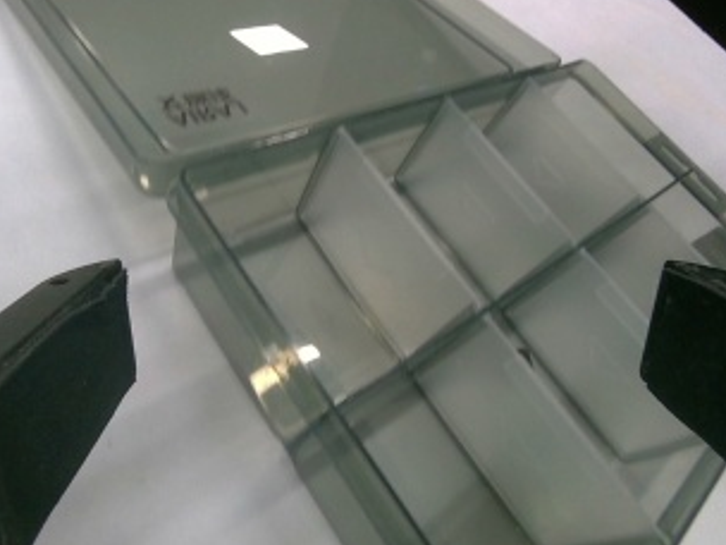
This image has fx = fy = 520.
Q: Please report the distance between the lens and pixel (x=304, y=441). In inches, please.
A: Maybe 4.9in.
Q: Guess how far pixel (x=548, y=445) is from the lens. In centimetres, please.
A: That's 12.9cm.
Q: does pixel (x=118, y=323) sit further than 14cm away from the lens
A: No
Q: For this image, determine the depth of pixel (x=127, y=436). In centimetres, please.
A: Looks like 12.3cm.
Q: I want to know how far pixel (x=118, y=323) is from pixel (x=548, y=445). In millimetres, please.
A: Around 103mm, point to point.
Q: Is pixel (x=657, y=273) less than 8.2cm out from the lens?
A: No
